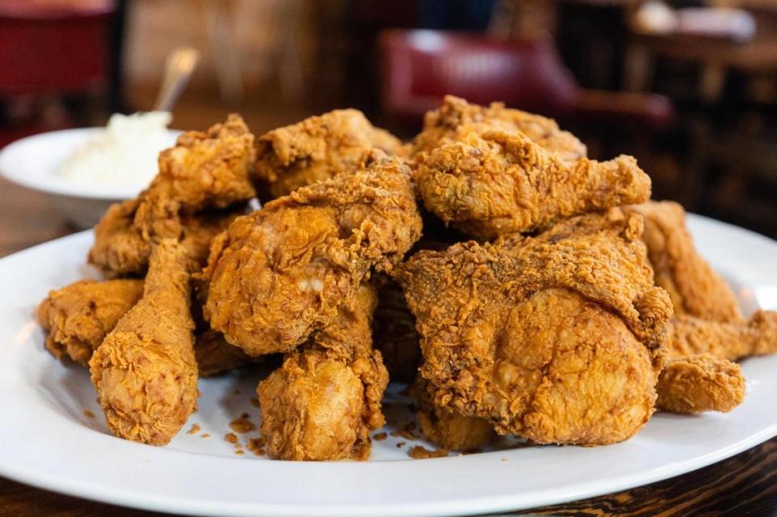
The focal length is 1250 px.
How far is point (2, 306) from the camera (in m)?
1.03
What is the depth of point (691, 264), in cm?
105.8
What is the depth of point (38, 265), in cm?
109.1
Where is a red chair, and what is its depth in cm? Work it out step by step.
Location: (498, 78)
Endpoints: (382, 61), (671, 108)
Size in pixels = √((671 − 382)² + (108 − 61)²) = 293 px
Real size ≈ 52.0 cm
Depth = focal length × real size / size in pixels = 1250 × 52.0 / 293 = 221.8 cm
